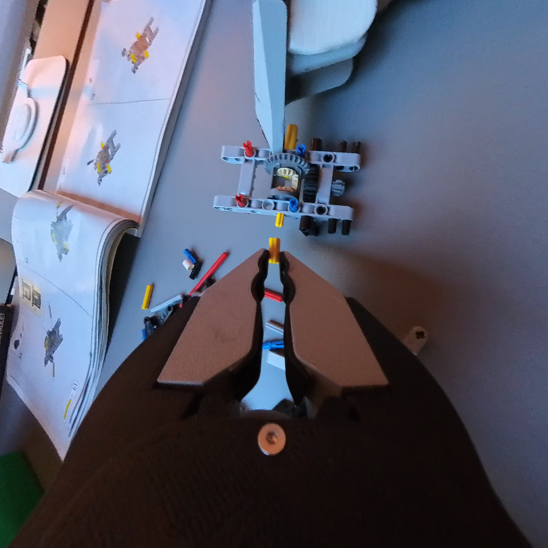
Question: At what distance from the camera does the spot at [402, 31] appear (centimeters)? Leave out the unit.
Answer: 15.2

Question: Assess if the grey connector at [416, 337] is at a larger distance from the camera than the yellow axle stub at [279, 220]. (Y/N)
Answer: N.

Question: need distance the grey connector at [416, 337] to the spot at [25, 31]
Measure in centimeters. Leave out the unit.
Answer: 52.8

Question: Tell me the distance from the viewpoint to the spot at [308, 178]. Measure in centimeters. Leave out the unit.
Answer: 14.3

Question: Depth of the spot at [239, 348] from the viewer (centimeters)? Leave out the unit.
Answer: 7.4

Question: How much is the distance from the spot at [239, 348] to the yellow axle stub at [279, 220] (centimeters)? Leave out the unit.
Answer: 9.4

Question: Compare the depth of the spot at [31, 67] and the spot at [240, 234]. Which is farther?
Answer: spot at [31, 67]

